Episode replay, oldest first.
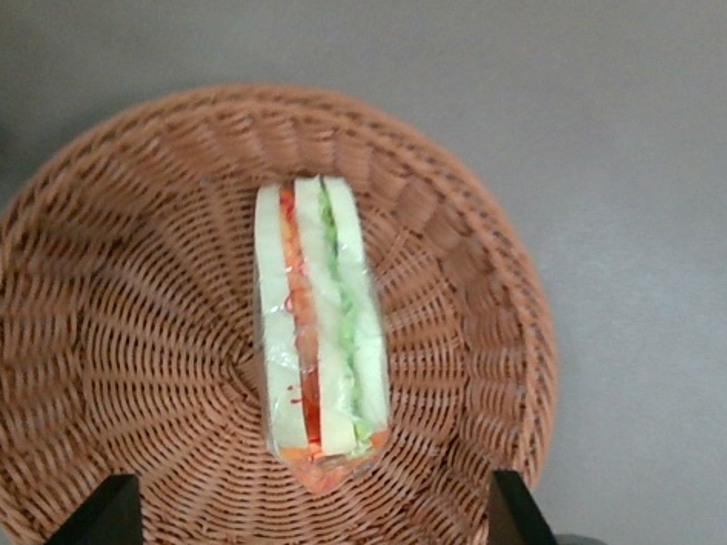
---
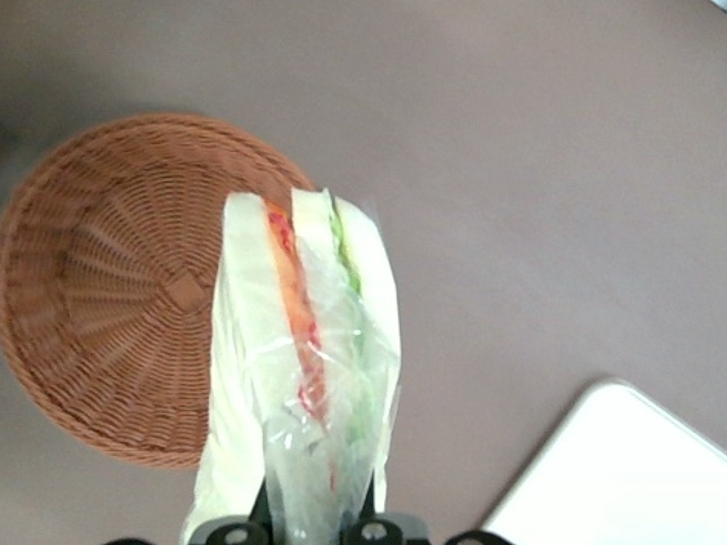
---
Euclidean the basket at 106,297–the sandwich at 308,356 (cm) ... 45.5
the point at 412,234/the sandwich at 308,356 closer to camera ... sandwich at 308,356
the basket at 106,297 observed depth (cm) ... 54.0
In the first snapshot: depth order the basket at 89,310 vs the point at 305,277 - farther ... basket at 89,310
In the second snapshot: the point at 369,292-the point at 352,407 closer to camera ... point at 352,407
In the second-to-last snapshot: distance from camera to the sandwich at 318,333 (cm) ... 25.0
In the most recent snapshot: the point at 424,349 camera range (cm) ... 55.1
